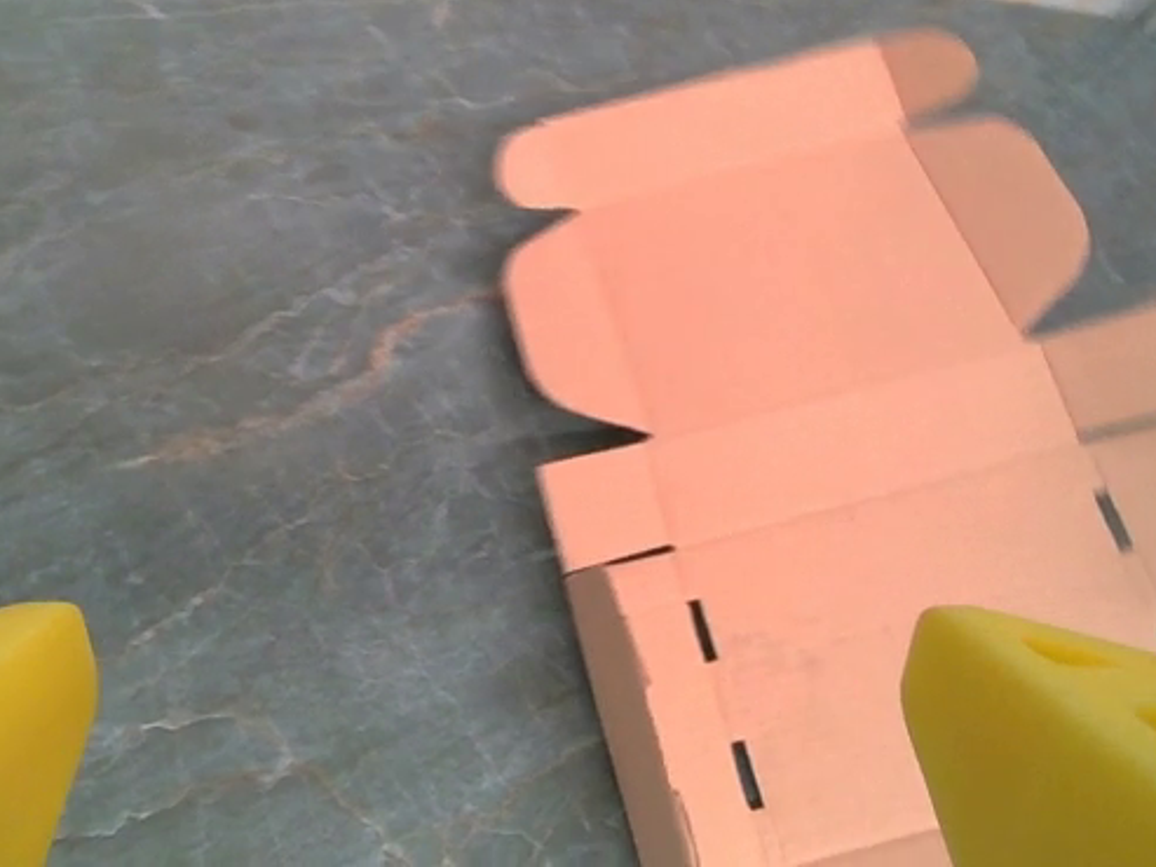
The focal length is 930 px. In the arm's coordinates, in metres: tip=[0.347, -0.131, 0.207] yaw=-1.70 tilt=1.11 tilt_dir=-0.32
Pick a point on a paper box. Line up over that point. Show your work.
Paper box: pixel (852, 422)
Spot straight below the gripper: (254, 845)
Gap right in the image ≈ 0.186 m
Gap up in the image ≈ 0.132 m
Image right, in the arm's axes = (cos(yaw), sin(yaw)) = (cos(-1.70), sin(-1.70)) = (-0.129, -0.992)
Image up, in the arm's axes = (-sin(yaw), cos(yaw)) = (0.992, -0.129)
Move = gap right * image right + gap up * image up = 0.186 * (-0.129, -0.992) + 0.132 * (0.992, -0.129) = (0.107, -0.202) m
Goal = tip + move = (0.347, -0.131) + (0.107, -0.202) = (0.454, -0.333) m
Length of the move = sqrt(0.107^2 + (-0.202)^2) = 0.229 m
Lined up to begin with (within 0.02 m)? 0.229 >= 0.02, so no
